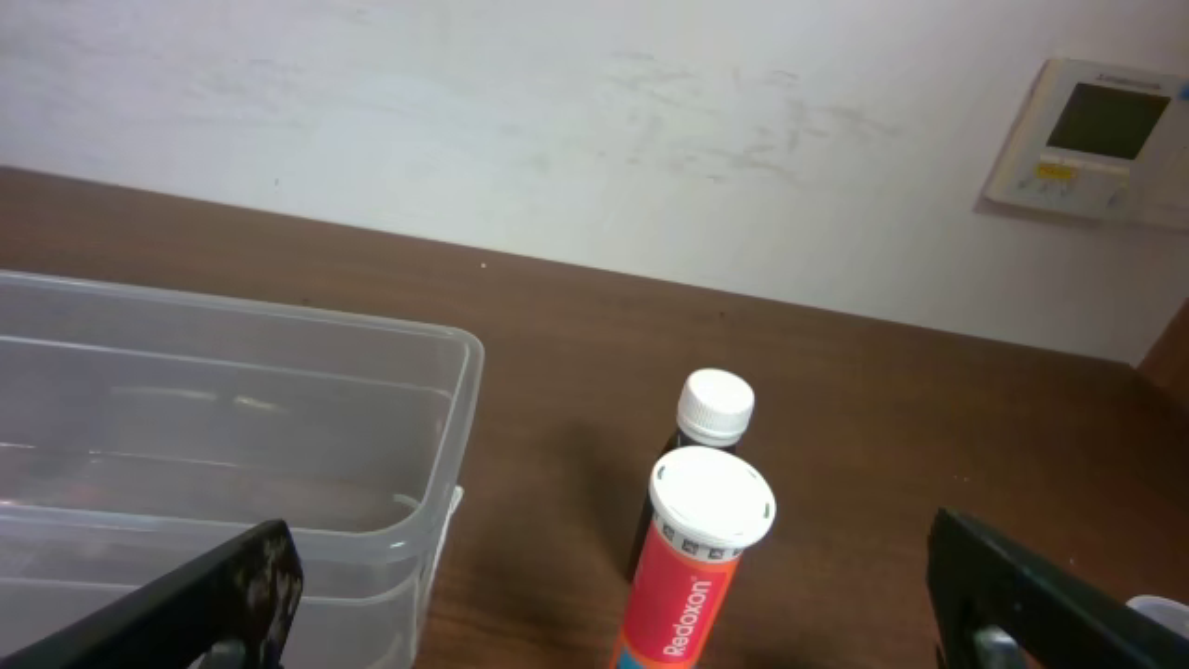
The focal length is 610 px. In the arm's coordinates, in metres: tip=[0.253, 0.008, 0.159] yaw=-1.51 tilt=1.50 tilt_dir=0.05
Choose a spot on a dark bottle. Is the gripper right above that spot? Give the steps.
Dark bottle: pixel (716, 402)
Going straight down, the gripper lands: below the picture
Offset right in the picture ≈ 0.061 m
Offset up in the picture ≈ 0.135 m
Picture right, in the arm's axes = (cos(yaw), sin(yaw)) = (cos(-1.51), sin(-1.51)) = (0.061, -0.998)
Picture up, in the arm's axes = (-sin(yaw), cos(yaw)) = (0.998, 0.061)
Move = offset right × picture right + offset up × picture up = 0.061 × (0.061, -0.998) + 0.135 × (0.998, 0.061) = (0.138, -0.053) m
New position = tip + move = (0.253, 0.008) + (0.138, -0.053) = (0.391, -0.045) m
Length of the move = √(0.138² + (-0.053)²) = 0.148 m
Lined up (within 0.02 m)? 0.148 ≥ 0.02, so no
